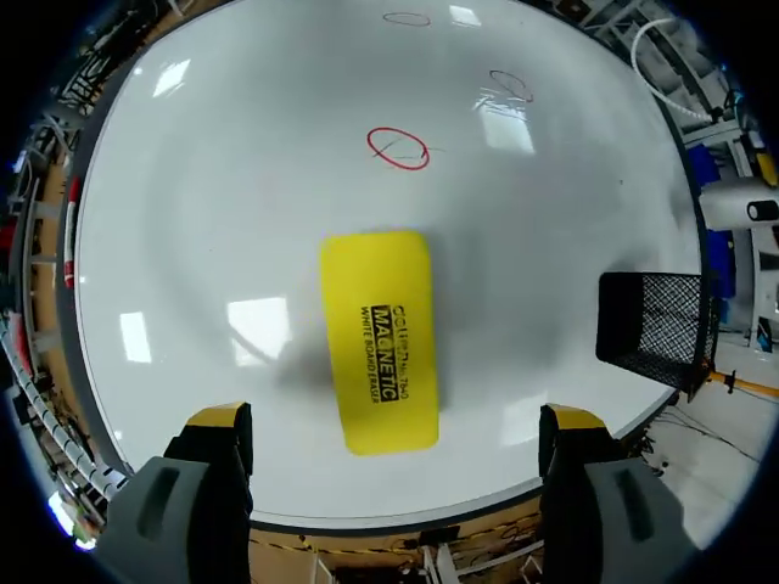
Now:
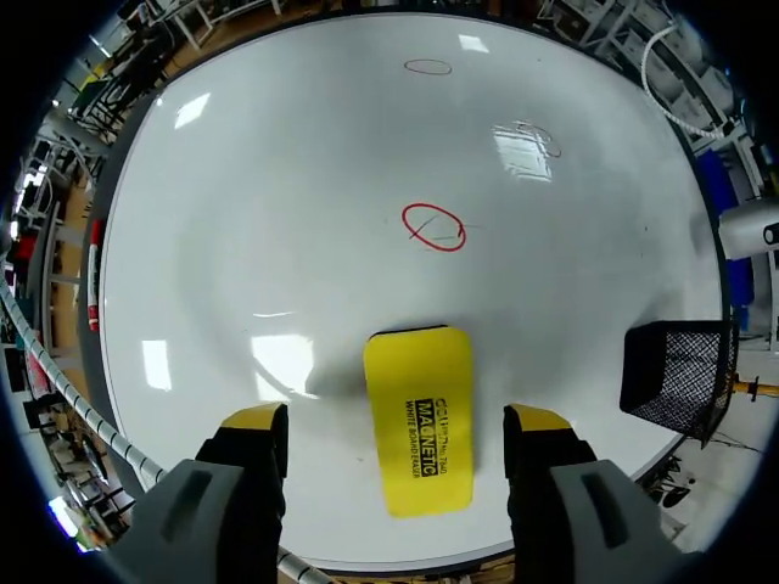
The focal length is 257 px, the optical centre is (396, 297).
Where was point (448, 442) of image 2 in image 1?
[408, 359]
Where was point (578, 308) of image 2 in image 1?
[549, 241]
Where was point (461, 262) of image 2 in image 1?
[424, 180]
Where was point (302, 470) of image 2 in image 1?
[258, 403]
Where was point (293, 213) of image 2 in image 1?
[264, 138]
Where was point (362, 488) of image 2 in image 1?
[320, 424]
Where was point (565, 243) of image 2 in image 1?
[534, 178]
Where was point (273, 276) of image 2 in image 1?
[239, 196]
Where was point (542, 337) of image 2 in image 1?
[510, 263]
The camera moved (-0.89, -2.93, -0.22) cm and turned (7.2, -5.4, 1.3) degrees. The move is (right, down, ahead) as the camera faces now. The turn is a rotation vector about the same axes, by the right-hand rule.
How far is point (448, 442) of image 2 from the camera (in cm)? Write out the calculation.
Same point in image 1: (408, 359)
Lens distortion: too large to triangulate
Depth by eye ≈ 10.9 cm
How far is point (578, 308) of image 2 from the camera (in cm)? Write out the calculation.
Same point in image 1: (549, 241)
Lens distortion: too large to triangulate
Depth by eye ≈ 14.2 cm
